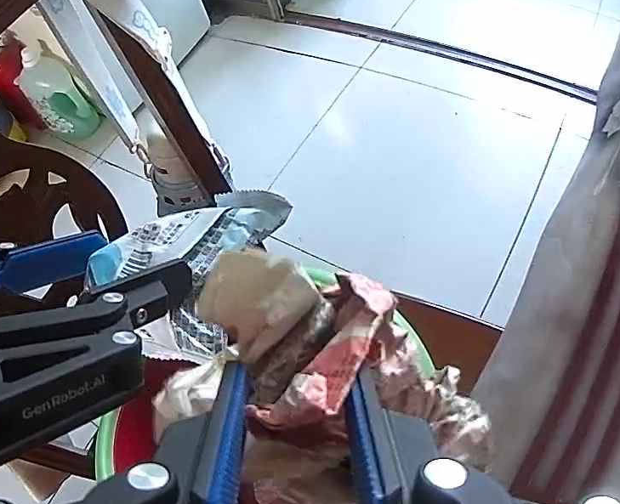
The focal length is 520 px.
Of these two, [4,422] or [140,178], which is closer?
[4,422]

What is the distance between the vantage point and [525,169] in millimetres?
1173

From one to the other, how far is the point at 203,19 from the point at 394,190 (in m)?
0.968

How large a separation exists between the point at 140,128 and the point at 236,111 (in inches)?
37.53

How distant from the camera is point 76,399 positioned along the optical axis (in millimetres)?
122

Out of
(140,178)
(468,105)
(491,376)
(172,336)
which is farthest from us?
(140,178)

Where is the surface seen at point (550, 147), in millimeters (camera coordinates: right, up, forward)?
(600, 258, 1189)

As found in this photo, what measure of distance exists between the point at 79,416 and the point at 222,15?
1860 mm

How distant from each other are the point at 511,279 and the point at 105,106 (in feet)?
2.849

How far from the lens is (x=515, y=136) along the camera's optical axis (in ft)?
4.029

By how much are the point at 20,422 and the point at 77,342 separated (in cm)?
3.0

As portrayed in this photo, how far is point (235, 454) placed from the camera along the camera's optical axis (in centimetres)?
9.4

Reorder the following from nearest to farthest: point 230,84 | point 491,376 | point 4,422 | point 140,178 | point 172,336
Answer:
point 4,422 < point 172,336 < point 491,376 < point 140,178 < point 230,84

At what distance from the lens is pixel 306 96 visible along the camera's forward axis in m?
1.439

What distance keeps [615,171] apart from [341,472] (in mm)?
264

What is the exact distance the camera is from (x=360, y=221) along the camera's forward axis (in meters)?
1.199

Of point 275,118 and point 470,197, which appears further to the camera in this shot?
point 275,118

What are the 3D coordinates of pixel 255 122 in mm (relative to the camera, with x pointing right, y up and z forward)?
(-151, 361, 1427)

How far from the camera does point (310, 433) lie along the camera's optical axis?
116 millimetres

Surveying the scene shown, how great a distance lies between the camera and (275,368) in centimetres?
12.1

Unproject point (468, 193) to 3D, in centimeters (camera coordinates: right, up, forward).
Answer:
(36.7, 13.5, 117.4)

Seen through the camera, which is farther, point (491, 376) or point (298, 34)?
point (298, 34)

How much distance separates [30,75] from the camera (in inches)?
54.12
